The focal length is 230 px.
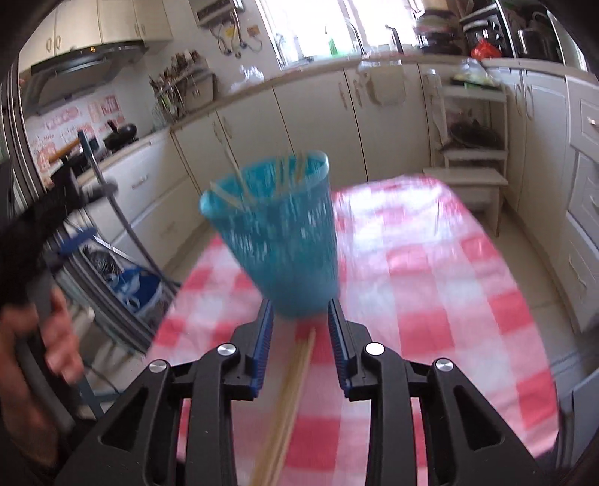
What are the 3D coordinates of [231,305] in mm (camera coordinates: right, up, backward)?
(-99, -79, -312)

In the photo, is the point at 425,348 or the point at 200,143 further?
the point at 200,143

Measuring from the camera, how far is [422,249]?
11.60 inches

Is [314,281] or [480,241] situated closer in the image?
[314,281]

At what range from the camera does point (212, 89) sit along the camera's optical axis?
1.359 m

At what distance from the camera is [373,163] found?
1.144m

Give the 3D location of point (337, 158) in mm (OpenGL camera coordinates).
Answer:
(194, 497, -1173)

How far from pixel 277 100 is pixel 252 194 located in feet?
3.374

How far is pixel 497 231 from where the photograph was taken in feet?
2.448

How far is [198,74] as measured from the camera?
4.315 feet

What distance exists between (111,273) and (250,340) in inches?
39.76

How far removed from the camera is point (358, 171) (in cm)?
119.5

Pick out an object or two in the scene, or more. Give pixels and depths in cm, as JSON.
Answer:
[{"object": "white step stool", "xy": [471, 183], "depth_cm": 69.4}]

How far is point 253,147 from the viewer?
4.005ft

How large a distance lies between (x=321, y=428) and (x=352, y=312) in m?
0.135

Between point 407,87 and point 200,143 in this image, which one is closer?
point 407,87

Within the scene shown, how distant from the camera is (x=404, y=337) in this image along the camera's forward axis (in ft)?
0.685

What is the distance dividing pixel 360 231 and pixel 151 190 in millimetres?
1259
